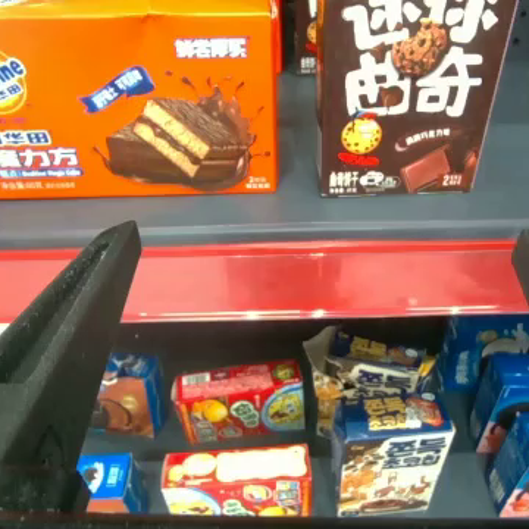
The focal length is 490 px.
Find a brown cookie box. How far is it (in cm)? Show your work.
Location: (407, 96)
Edges: (318, 99), (494, 99)
Size in the image = 494 − 318 = 176 px
Actual size ≈ 9.4 cm
Distance = focal length × actual size ÷ size in the image = 490 × 9.4 ÷ 176 = 26.2 cm
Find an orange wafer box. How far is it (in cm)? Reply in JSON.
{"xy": [90, 96], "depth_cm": 25.1}
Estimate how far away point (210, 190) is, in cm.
28.9
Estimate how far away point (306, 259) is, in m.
0.255
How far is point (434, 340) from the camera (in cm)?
56.2
